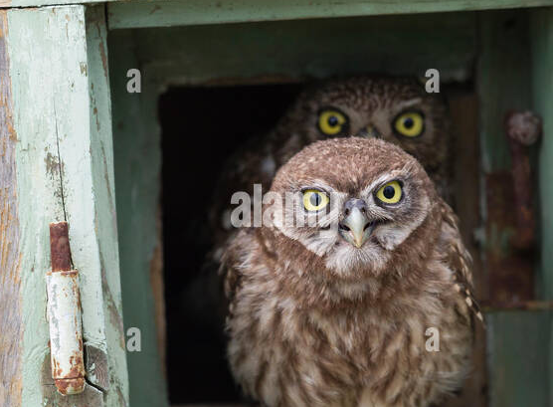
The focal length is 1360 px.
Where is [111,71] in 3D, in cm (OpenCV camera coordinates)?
(-36, -29, 301)

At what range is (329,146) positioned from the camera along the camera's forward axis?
3101 mm

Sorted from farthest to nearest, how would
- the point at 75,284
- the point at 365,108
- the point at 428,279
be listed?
the point at 365,108
the point at 428,279
the point at 75,284

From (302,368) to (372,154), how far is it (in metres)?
0.50

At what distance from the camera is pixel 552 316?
9.81 feet

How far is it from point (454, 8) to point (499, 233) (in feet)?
2.54

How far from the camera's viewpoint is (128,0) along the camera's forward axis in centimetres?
242

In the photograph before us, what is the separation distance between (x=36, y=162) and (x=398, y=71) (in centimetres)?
145

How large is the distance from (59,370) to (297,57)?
4.08 feet

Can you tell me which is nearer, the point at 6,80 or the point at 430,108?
the point at 6,80

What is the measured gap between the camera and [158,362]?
10.2 feet

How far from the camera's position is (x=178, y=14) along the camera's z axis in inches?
98.9

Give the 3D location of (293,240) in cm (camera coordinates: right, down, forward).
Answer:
(4, 8, 305)

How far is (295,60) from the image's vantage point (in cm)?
330

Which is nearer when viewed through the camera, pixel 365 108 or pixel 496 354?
pixel 496 354

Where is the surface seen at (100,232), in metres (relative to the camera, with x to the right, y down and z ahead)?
(-0.31, 0.05, 2.44)

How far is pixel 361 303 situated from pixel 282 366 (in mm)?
235

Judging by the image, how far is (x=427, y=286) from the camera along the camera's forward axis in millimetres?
3019

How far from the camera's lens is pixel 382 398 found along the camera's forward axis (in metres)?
3.03

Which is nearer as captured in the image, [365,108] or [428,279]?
[428,279]

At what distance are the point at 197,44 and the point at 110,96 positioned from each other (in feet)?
1.04

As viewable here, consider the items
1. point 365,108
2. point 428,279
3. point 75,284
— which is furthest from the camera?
point 365,108

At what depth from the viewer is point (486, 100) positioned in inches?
124
